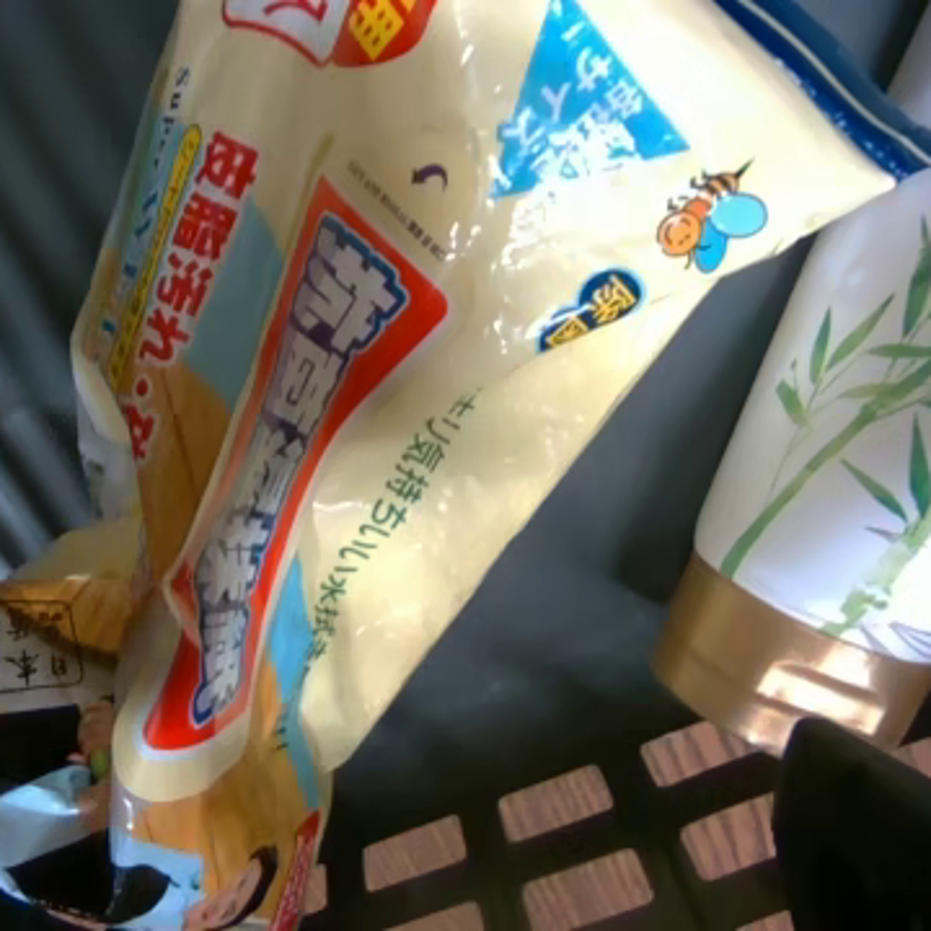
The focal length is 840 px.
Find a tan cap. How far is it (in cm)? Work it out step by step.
Position in the image: (748, 663)
Edge pixels: (756, 742), (809, 627)
Span in the image = √((809 - 756)² + (742 - 627)²) = 127 px
True span ≈ 2.4 cm
Distance from the camera = focal length · true span / span in the image = 840 · 2.4 / 127 = 15.9 cm
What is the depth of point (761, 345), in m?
0.179
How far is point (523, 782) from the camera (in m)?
0.210
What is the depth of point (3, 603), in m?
0.130
